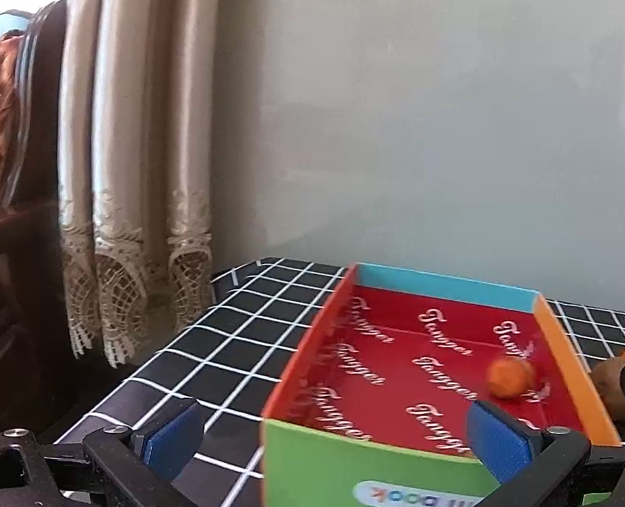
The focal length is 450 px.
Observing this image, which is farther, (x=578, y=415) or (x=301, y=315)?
(x=301, y=315)

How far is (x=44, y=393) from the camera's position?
57.9cm

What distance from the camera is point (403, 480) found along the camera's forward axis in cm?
16.5

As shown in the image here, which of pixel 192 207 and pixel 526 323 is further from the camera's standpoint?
pixel 192 207

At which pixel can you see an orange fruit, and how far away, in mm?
(510,378), 288 mm

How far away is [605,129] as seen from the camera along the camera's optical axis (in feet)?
1.533

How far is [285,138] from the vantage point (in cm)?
59.2

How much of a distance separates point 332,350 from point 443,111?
13.78 inches

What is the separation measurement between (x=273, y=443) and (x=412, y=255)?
0.435m

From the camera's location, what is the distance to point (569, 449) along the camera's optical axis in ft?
0.259

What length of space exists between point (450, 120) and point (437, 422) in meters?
0.388

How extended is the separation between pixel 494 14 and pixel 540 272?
1.108ft

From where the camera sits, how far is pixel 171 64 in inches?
20.51

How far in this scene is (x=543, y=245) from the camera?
524 mm

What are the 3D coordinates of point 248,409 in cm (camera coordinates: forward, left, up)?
(27.2, 4.1, -9.8)

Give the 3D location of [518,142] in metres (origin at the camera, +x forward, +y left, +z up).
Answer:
(0.507, -0.252, 0.143)

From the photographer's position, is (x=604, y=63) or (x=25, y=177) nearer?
(x=604, y=63)

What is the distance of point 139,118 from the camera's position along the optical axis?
504mm
